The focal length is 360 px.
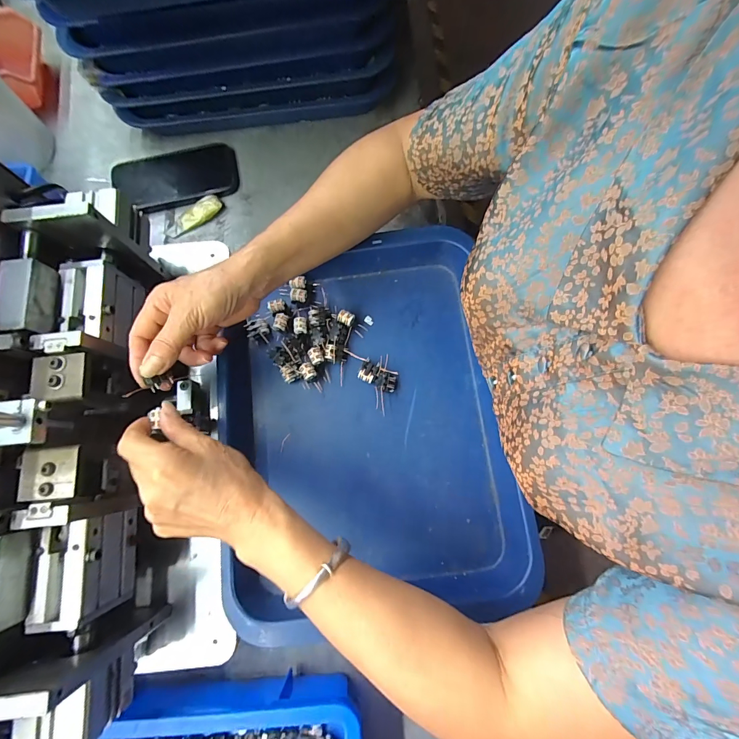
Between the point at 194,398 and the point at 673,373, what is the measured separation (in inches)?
14.99

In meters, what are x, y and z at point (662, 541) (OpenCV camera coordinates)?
(0.145, 0.085, 0.177)

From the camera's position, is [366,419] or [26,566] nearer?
[26,566]

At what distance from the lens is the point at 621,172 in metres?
0.177

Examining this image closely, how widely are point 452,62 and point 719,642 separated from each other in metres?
1.891

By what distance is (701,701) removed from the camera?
6.14 inches

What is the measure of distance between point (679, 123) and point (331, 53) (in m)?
0.411

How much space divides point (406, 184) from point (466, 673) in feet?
1.250

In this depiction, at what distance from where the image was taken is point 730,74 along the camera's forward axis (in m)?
0.143

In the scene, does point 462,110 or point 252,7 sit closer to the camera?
point 462,110

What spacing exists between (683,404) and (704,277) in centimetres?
5.8

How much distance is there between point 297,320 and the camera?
1.280ft

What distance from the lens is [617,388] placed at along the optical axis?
199 millimetres

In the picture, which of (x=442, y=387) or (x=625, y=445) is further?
(x=442, y=387)

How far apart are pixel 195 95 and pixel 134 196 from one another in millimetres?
153

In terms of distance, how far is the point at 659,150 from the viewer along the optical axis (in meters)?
0.165

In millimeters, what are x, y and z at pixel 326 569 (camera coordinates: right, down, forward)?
(-29, 135, 242)

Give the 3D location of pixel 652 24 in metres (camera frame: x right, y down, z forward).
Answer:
(0.125, -0.153, 0.159)

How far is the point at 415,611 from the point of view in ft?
0.789

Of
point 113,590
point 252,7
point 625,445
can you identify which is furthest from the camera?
point 252,7

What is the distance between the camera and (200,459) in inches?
10.16

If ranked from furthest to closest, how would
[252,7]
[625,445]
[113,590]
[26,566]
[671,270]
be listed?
1. [252,7]
2. [113,590]
3. [26,566]
4. [625,445]
5. [671,270]

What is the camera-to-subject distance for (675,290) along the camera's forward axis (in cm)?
16.5
